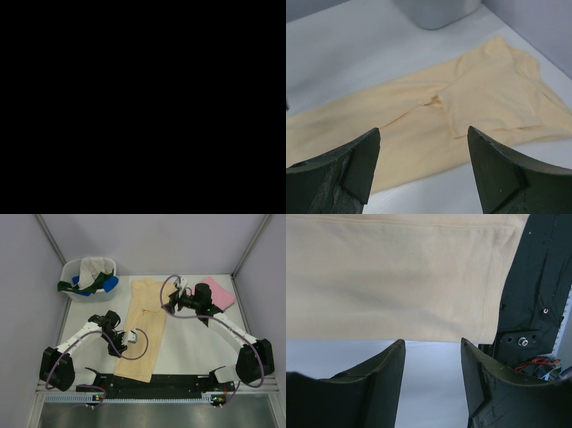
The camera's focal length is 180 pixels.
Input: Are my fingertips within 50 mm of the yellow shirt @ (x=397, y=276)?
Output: no
